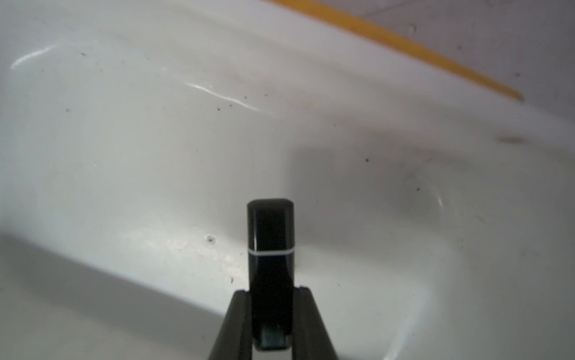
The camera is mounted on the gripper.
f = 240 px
### Tell me the distance from the camera to the storage box located at column 118, row 179.
110 millimeters.

### Range to the spot at column 99, row 137?
105 millimeters.

### Can you tell how far the spot at column 352, row 253 is from the camera?
124 millimeters.

### how about the spot at column 316, row 259, is it farther than 170 millimeters from the camera
Return a boolean.
False

### Is it the spot at column 83, row 76 or the spot at column 201, row 323 that's closer to the camera?
The spot at column 83, row 76.

